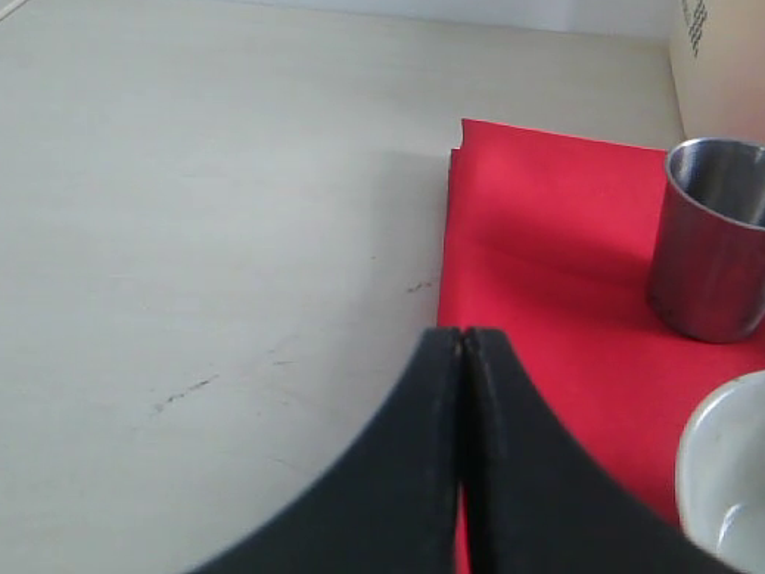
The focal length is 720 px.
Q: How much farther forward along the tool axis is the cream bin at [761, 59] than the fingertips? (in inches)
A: The cream bin at [761, 59]: 13.7 inches.
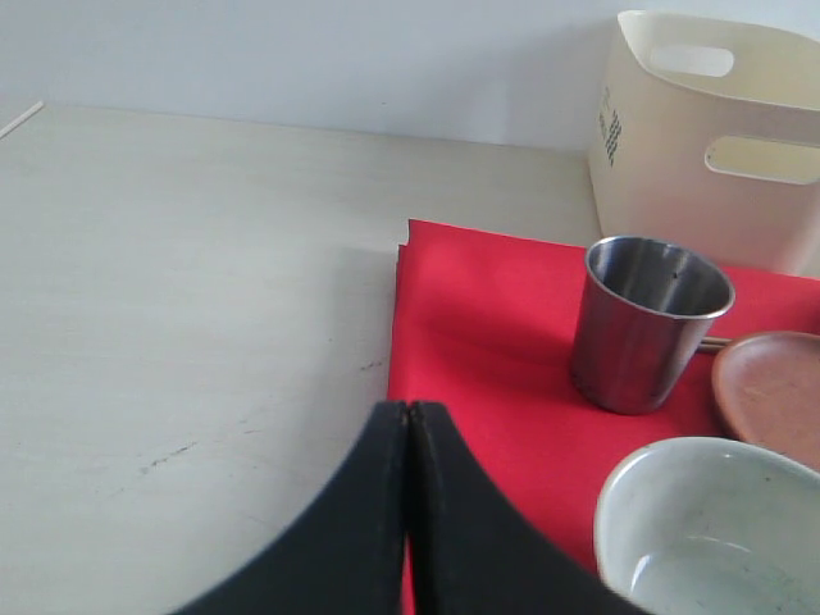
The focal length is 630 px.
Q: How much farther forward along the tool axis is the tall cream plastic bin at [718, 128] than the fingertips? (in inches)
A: The tall cream plastic bin at [718, 128]: 12.9 inches.
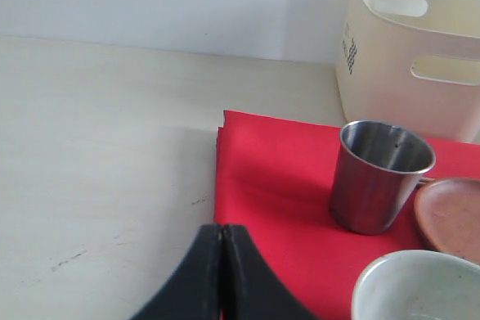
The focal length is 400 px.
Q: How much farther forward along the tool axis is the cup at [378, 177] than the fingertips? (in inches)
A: The cup at [378, 177]: 7.4 inches.
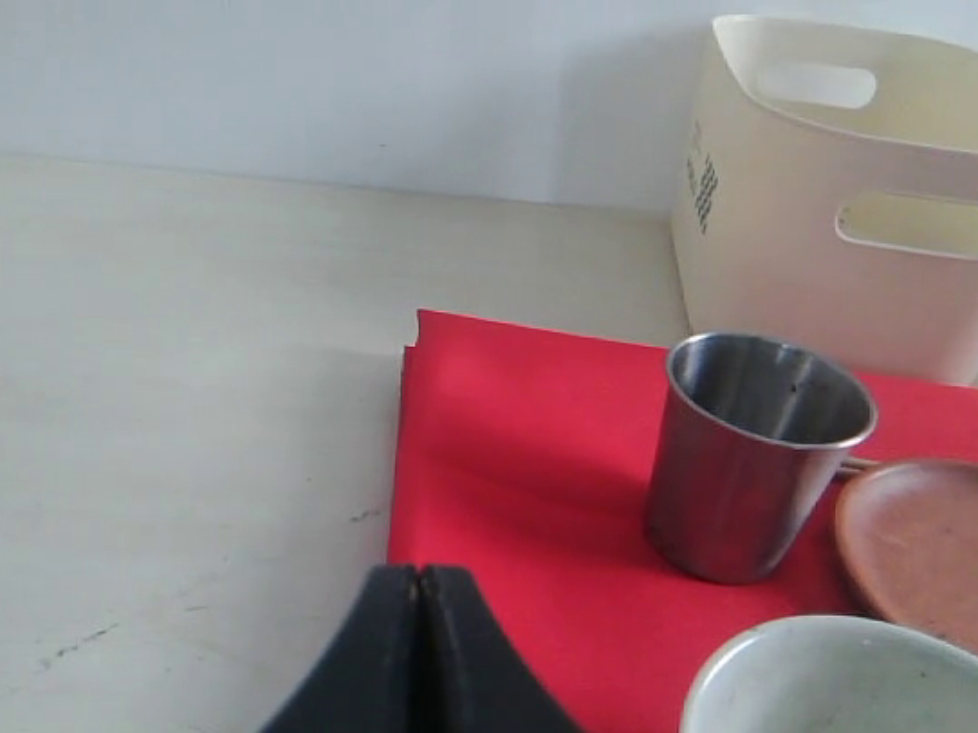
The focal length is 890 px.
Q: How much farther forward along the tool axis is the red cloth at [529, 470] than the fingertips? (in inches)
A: The red cloth at [529, 470]: 10.3 inches.
